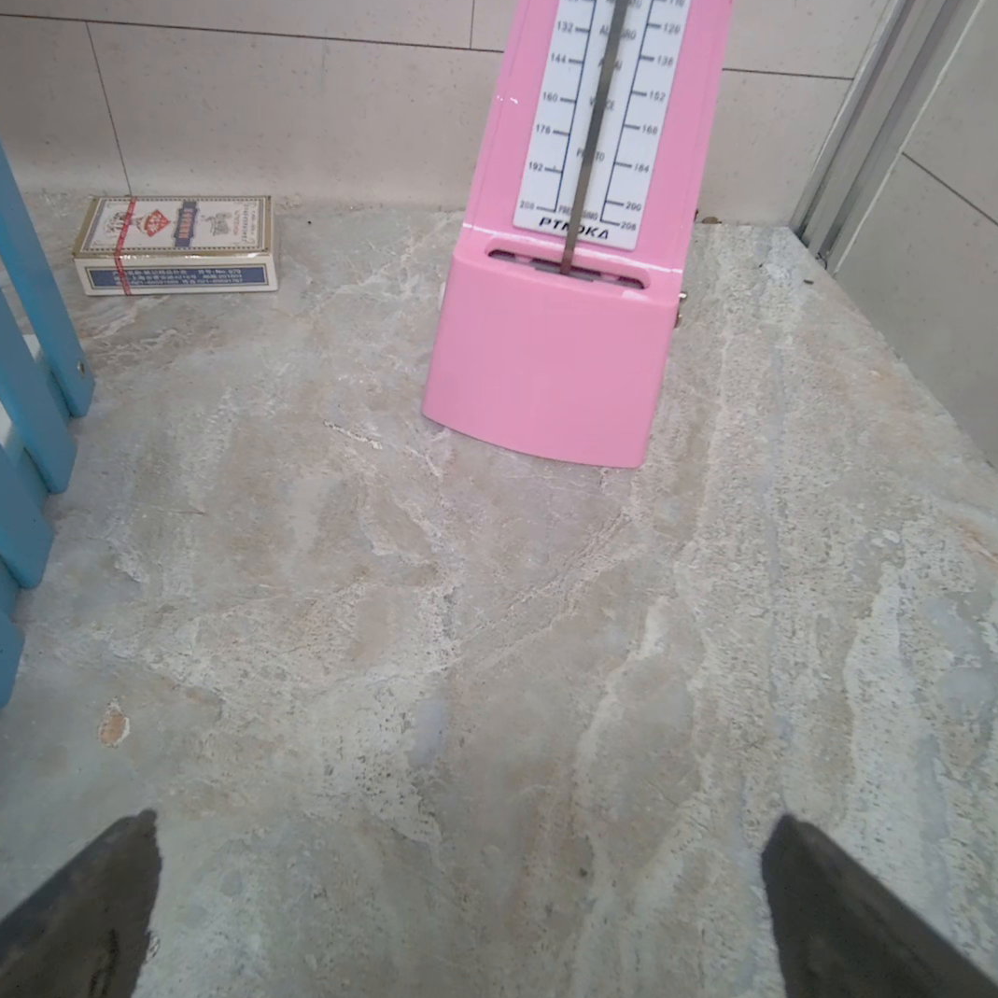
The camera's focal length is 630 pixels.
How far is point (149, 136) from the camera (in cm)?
36.8
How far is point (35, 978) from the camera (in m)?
0.07
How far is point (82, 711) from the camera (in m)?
0.17
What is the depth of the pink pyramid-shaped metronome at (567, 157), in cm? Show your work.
Physical span ≈ 7.1 cm
Endpoints: (484, 137), (698, 190)
Span in pixels = √((698 − 484)² + (190 − 137)²) = 220 px
Distance = focal length × physical span / span in pixels = 630 × 7.1 / 220 = 20.3 cm
